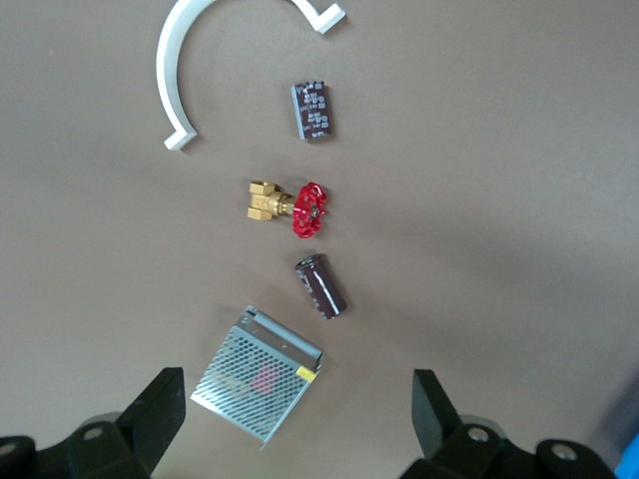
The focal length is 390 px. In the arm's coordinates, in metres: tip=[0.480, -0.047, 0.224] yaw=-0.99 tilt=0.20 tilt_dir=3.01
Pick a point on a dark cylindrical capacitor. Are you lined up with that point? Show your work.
Dark cylindrical capacitor: pixel (314, 269)
Spot straight below the gripper: (342, 249)
Gap right in the image ≈ -0.027 m
Gap up in the image ≈ -0.015 m
Image right, in the arm's axes = (cos(yaw), sin(yaw)) = (cos(-0.99), sin(-0.99)) = (0.549, -0.836)
Image up, in the arm's axes = (-sin(yaw), cos(yaw)) = (0.836, 0.549)
Move = gap right × image right + gap up × image up = -0.027 × (0.549, -0.836) + (-0.015) × (0.836, 0.549) = (-0.027, 0.014) m
Goal = tip + move = (0.480, -0.047) + (-0.027, 0.014) = (0.453, -0.033) m
Distance to move = √((-0.027)² + 0.014²) = 0.030 m
Lined up (within 0.02 m)? 0.030 ≥ 0.02, so no
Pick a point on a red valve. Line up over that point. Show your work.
Red valve: pixel (312, 199)
Spot straight below the gripper: (342, 249)
Gap right in the image ≈ -0.023 m
Gap up in the image ≈ 0.057 m
Image right, in the arm's axes = (cos(yaw), sin(yaw)) = (cos(-0.99), sin(-0.99)) = (0.549, -0.836)
Image up, in the arm's axes = (-sin(yaw), cos(yaw)) = (0.836, 0.549)
Move = gap right × image right + gap up × image up = -0.023 × (0.549, -0.836) + 0.057 × (0.836, 0.549) = (0.035, 0.051) m
Goal = tip + move = (0.480, -0.047) + (0.035, 0.051) = (0.515, 0.004) m
Distance to move = √(0.035² + 0.051²) = 0.062 m
Lined up before the move (within 0.02 m)? 0.062 ≥ 0.02, so no
